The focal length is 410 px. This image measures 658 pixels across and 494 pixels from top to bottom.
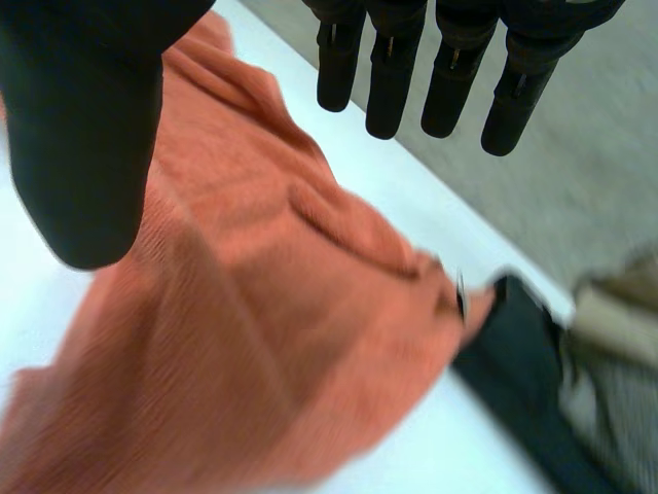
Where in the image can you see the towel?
(257, 339)

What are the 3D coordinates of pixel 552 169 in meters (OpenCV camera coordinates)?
(0.337, -0.110, 0.596)

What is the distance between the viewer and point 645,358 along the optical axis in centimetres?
24.7

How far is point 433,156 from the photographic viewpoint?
0.669 meters

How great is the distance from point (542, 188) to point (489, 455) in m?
0.465

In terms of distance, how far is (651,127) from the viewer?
53.0 cm

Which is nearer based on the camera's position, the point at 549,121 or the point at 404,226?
the point at 404,226

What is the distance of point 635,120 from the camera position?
535 mm

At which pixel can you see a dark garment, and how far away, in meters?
(524, 360), 0.279 meters

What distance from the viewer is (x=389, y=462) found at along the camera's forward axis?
0.223 metres

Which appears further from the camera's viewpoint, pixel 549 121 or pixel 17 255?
pixel 549 121

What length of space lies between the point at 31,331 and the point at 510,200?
63.3 centimetres

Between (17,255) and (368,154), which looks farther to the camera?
(368,154)

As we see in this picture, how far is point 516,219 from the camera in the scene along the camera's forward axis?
0.640 meters

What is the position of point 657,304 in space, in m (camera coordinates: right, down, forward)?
(0.220, 0.040, 0.266)

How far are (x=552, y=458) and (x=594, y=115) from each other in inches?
19.12

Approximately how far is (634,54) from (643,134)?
103 mm

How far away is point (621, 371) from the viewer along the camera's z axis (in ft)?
0.839

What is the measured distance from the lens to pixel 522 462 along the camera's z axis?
10.96 inches
